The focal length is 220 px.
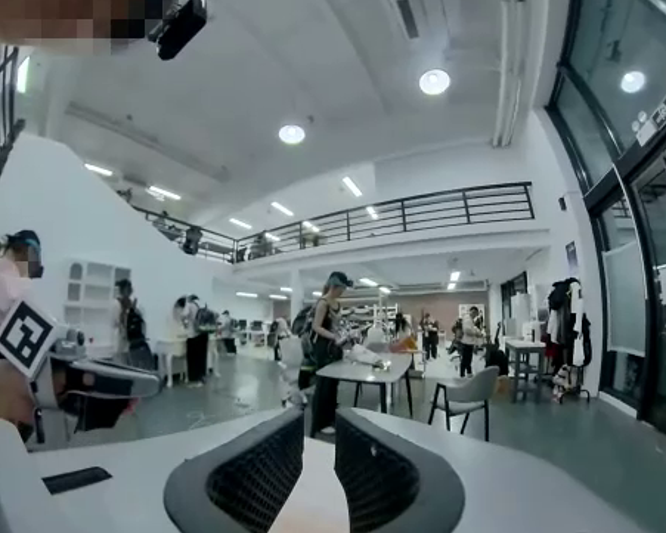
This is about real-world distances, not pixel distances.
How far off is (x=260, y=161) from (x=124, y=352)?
5.832 metres

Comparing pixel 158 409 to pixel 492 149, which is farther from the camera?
pixel 492 149

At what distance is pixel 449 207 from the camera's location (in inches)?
167.40

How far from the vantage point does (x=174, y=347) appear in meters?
2.897

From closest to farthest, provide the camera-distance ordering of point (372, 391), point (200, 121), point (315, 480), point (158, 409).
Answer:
point (315, 480)
point (158, 409)
point (372, 391)
point (200, 121)

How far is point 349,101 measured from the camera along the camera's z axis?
446.1cm

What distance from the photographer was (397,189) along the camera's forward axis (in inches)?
188.68

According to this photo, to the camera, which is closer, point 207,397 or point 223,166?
point 207,397

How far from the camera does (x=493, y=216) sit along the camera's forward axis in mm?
3842

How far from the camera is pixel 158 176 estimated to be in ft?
19.021

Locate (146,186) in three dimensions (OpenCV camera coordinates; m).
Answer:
(-6.058, -2.886, 5.969)

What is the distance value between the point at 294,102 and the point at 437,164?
10.888 feet

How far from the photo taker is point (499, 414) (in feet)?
6.272

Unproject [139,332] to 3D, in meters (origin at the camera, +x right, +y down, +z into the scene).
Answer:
(-2.530, 0.789, 2.226)

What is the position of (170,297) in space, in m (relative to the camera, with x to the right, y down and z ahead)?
(-2.908, 0.477, 3.393)

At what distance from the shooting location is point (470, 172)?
4.134m

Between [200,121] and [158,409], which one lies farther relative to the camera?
[200,121]

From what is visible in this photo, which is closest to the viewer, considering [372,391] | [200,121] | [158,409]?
[158,409]

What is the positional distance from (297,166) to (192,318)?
463.2 cm

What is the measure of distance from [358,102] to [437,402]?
5568 mm

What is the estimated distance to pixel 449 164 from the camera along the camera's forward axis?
4.358 m

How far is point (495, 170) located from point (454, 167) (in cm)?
84.0

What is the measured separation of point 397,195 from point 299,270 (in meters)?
2.801
